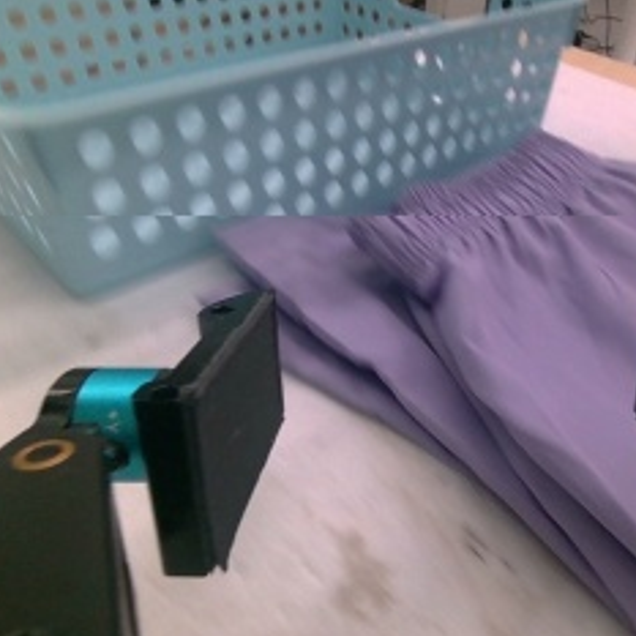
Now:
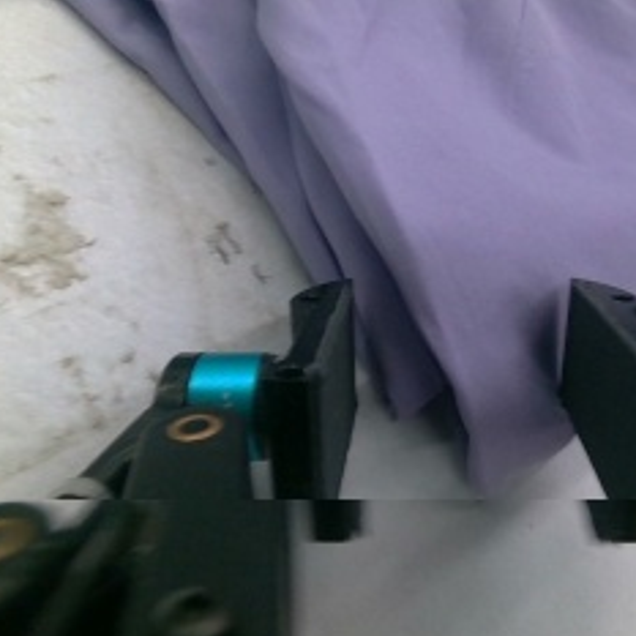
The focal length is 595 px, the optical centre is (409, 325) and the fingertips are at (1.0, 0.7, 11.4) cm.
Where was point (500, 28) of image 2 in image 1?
[609, 312]
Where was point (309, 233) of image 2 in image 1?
[538, 515]
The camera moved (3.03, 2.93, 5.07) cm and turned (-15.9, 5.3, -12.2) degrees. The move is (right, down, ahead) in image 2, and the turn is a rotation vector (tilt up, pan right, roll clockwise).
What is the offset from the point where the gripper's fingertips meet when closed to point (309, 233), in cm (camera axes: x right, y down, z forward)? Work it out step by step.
In image 1: (538, 515)
Lens distortion: small
With the camera's turn undone = (538, 515) rotated by (15.9, -5.3, 12.2) degrees = (453, 359)
Shift in x = 453 − 309 = 144 px
Pixels from centre = 453 − 409 = 44 px
Depth = (focal length × move right − pixels from centre × move ahead) ÷ shift = (595 × 3.03 − 44 × 5.07) ÷ 144 = (1802.85 − 223.08) ÷ 144 = 1579.77 ÷ 144 = 11.0 cm
Right of the camera = (x − centre x) × depth ÷ focal length = (309 − 409) × 11.0 ÷ 595 = -1.8 cm
Down from the camera = (y − centre y) × depth ÷ focal length = (233 − 325) × 11.0 ÷ 595 = -1.7 cm
Offset = (right, down, depth) − fingertips = (-1.8, -1.7, 11.0) − (1.0, 0.7, 11.4) = (-2.8, -2.4, -0.4) cm
Would closing now pinch that exact spot? no
